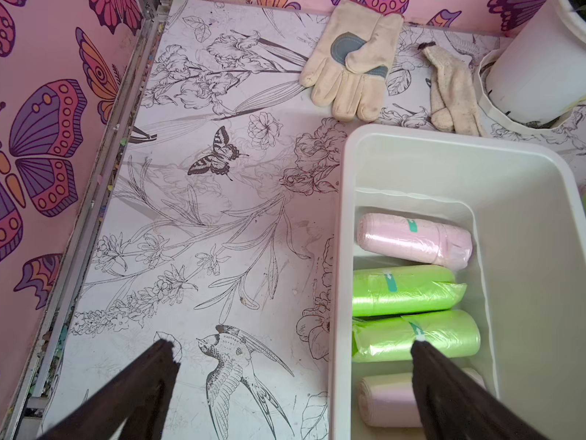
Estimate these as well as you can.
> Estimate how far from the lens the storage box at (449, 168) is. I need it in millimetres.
roughly 259 mm
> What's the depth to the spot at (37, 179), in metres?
roughly 0.313 m
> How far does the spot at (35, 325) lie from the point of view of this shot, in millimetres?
roughly 331 mm
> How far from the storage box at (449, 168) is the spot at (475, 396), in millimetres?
roughly 242 mm
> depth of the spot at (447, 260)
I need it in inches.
roughly 11.7 in
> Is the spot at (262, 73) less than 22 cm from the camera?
nope
